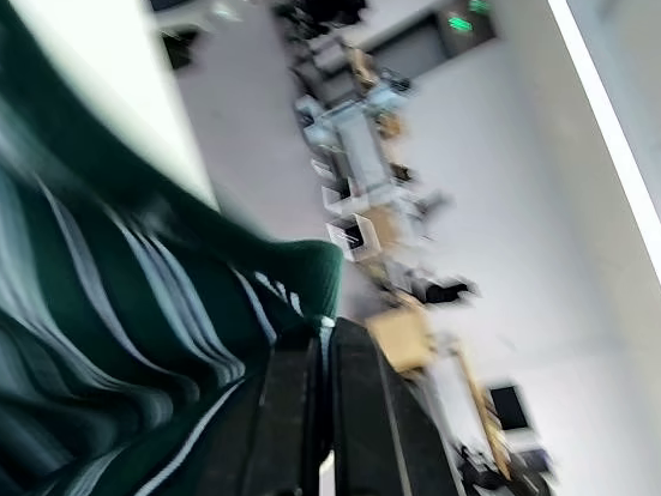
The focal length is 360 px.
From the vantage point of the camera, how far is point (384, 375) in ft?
0.22

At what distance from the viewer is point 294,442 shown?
5.6cm

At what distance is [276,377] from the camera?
0.07 metres

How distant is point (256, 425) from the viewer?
0.06 meters

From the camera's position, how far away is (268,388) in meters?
0.07

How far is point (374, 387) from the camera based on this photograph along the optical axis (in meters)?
0.06

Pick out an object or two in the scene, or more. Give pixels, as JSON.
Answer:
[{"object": "T-shirt", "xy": [90, 332]}]

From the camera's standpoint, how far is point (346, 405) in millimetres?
60
